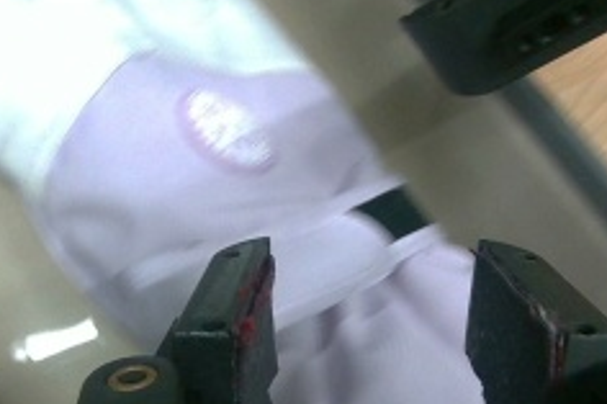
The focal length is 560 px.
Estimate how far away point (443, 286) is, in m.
0.161
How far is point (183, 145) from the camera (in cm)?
14.7
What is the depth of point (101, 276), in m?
0.139
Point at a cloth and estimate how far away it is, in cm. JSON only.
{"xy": [176, 140], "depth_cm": 14.7}
